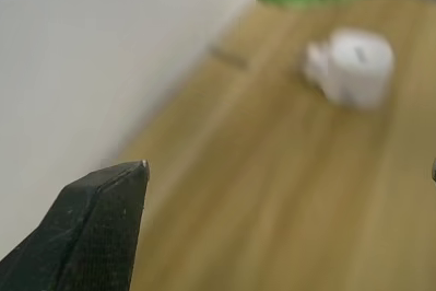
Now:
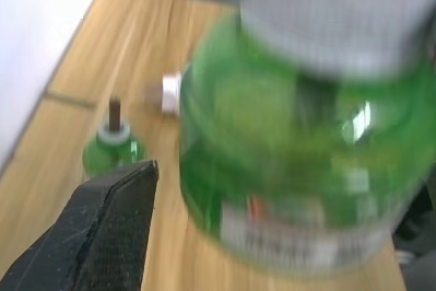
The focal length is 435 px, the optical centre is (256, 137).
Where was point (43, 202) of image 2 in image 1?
[188, 135]
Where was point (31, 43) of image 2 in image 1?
[208, 4]
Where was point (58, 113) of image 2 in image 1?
[218, 67]
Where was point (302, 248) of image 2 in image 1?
moved
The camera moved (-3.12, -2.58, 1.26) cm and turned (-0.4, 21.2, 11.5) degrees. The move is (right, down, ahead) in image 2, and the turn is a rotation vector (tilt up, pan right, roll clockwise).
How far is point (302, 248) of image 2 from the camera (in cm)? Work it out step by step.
Match in image 1: it moved, so can't triangulate
Depth ≈ 9.5 cm
